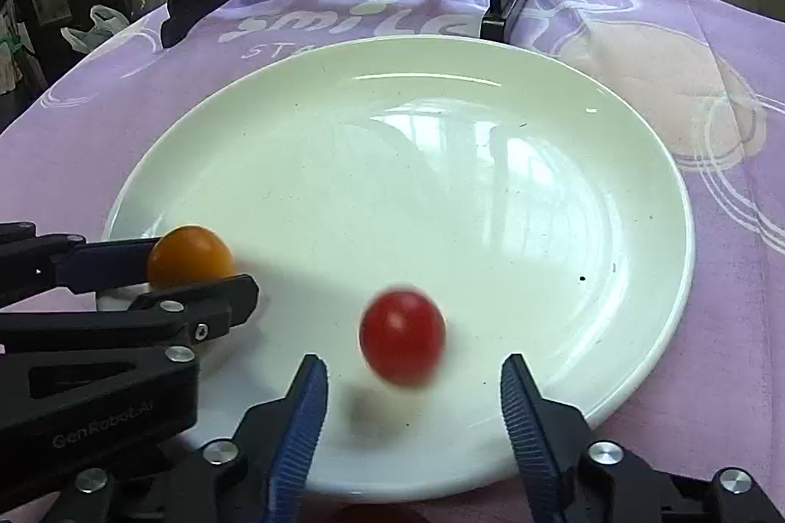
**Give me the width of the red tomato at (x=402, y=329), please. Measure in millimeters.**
About 28 millimeters, judging by the image.

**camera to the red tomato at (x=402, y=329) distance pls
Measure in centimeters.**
Estimated at 14.3 centimeters.

